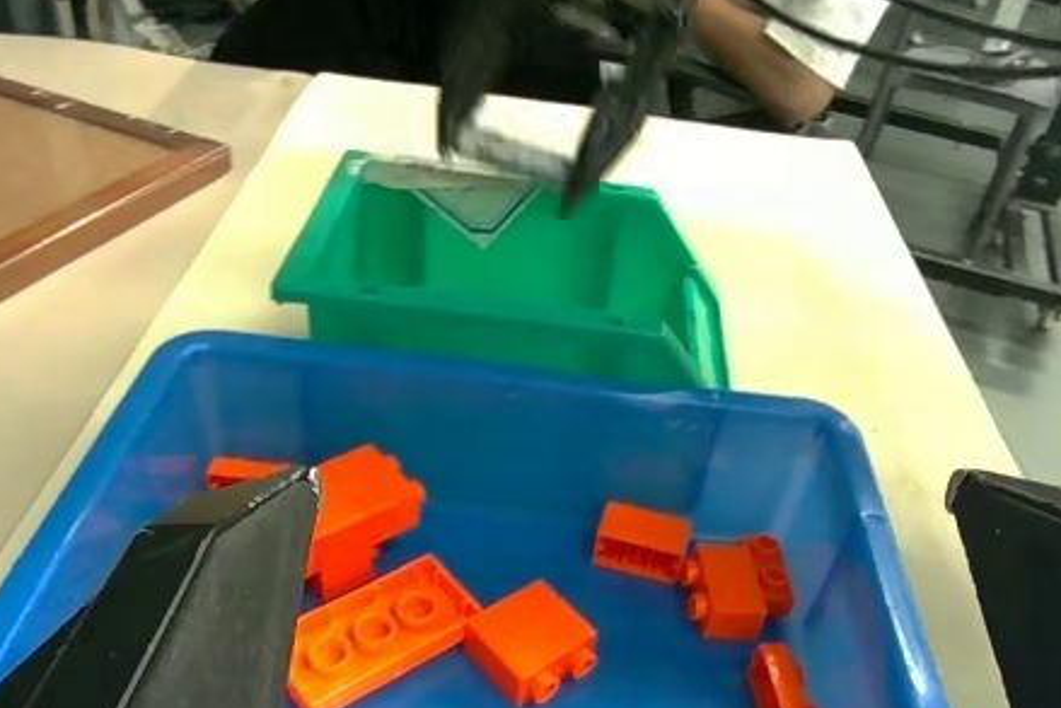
- Give me the width of the orange block at <530, 643>, please.
A) 32 millimetres
B) 18 millimetres
C) 57 millimetres
D) 99 millimetres
- A
